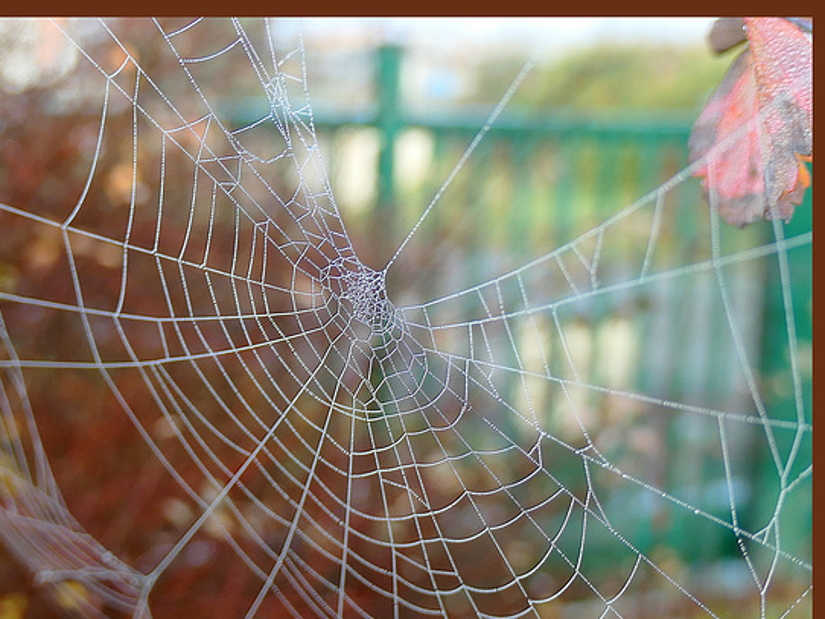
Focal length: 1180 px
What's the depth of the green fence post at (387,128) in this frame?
9.8 ft
